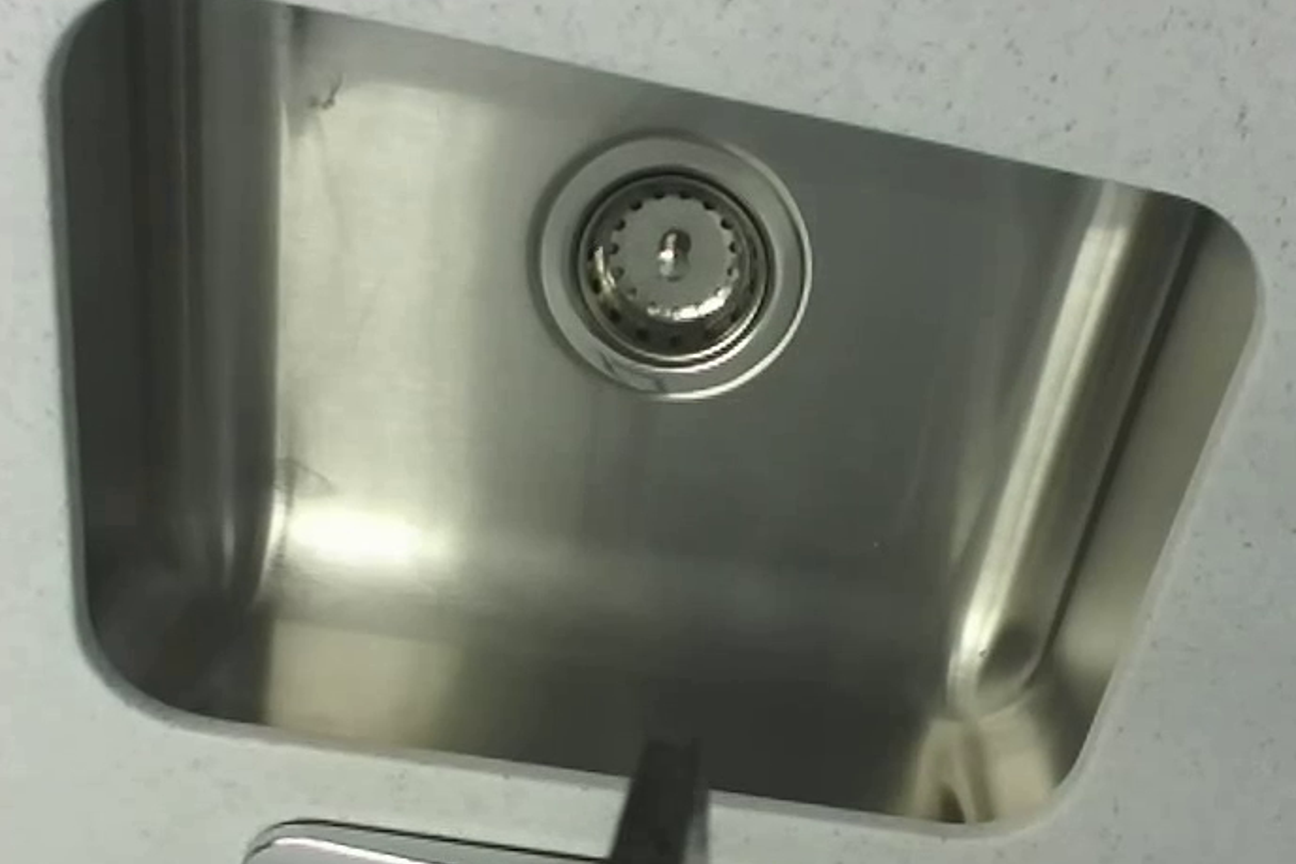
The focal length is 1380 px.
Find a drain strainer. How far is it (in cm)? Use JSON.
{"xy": [669, 240], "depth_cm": 60.4}
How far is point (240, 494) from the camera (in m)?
0.616
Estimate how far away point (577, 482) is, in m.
0.649
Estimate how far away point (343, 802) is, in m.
0.544
